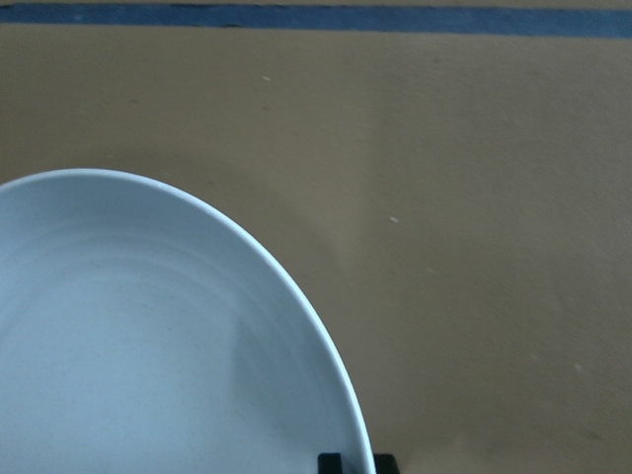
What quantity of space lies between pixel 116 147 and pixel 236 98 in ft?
0.198

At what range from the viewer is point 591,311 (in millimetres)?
156

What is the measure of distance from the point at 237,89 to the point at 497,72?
0.103 metres

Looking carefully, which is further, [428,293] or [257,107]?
[257,107]

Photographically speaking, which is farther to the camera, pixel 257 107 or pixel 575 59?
pixel 257 107

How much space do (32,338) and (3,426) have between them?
1.47 inches

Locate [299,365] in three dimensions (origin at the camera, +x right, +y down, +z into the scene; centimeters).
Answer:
(-0.6, 4.7, 16.3)

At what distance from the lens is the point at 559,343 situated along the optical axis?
0.516 ft

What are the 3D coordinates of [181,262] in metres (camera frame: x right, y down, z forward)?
(-0.052, 0.010, 0.173)

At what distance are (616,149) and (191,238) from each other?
154 mm

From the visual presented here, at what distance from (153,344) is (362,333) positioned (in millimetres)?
82

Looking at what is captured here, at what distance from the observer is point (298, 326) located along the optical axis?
164mm

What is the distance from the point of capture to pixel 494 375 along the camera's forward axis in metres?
0.161

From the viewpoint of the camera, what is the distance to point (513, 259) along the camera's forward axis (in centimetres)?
16.2

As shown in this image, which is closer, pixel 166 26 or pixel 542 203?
pixel 542 203

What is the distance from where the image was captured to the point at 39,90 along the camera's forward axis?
8.52 inches

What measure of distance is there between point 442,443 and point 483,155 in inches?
4.14

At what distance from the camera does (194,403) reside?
0.575 feet

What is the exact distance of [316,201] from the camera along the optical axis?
181 mm

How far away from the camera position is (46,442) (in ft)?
0.595

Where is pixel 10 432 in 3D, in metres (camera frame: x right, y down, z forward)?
(-0.124, 0.080, 0.184)
